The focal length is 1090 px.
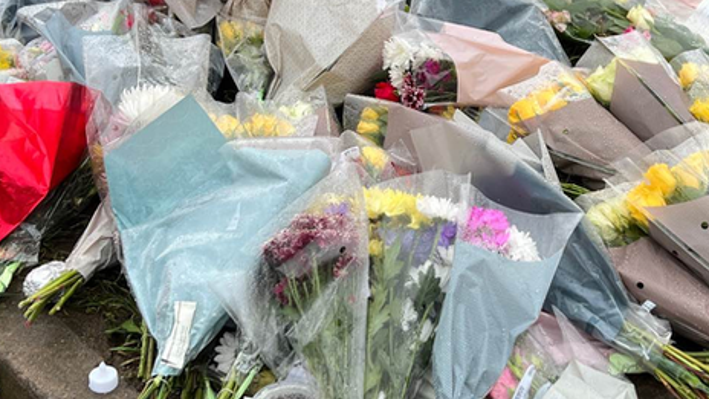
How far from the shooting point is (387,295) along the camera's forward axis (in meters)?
2.16

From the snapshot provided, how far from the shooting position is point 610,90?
8.93 feet

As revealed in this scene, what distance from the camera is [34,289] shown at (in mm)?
2541

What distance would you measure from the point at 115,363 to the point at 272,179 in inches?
20.7

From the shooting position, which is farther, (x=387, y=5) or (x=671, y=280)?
(x=387, y=5)

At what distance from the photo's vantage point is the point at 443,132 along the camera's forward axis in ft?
7.89

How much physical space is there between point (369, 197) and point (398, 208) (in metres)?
0.07

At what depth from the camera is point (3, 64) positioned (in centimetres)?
310

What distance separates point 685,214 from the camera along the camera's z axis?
88.0 inches

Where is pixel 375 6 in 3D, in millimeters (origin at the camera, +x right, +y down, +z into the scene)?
(58, -535, 3000)

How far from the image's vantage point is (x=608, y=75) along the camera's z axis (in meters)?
2.74

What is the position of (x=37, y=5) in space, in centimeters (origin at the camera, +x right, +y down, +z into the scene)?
(-96, -59, 334)

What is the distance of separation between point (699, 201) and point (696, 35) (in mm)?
941

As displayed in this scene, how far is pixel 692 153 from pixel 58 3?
6.32ft

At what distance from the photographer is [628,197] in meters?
2.35

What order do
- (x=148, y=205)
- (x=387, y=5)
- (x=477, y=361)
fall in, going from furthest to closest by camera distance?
(x=387, y=5), (x=148, y=205), (x=477, y=361)

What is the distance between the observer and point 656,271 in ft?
7.57

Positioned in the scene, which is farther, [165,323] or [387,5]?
[387,5]

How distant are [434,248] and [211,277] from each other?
0.48 metres

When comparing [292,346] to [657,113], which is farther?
[657,113]

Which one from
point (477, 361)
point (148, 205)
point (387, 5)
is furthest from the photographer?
point (387, 5)

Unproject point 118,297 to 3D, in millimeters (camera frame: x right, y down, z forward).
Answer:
(-548, 227, 2577)

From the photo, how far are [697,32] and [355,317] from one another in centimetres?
152
